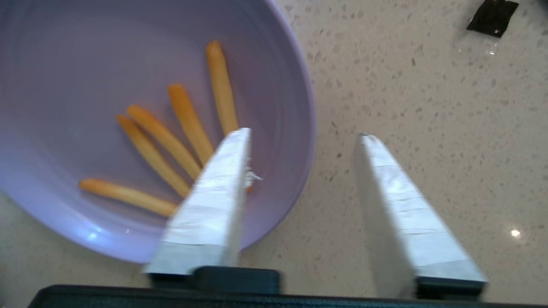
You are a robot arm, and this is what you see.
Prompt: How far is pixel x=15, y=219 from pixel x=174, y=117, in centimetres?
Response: 15.3

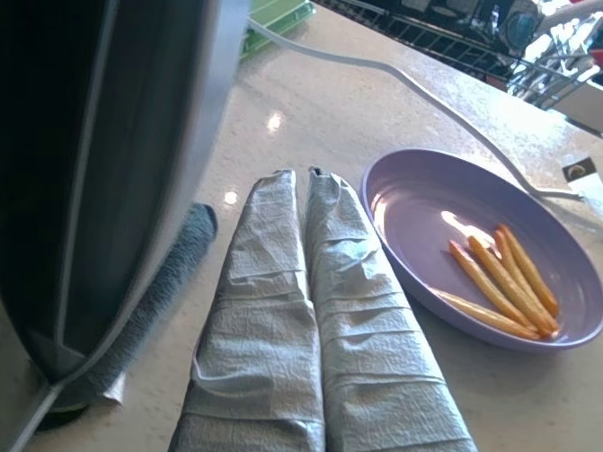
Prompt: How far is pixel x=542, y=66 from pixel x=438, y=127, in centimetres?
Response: 71.4

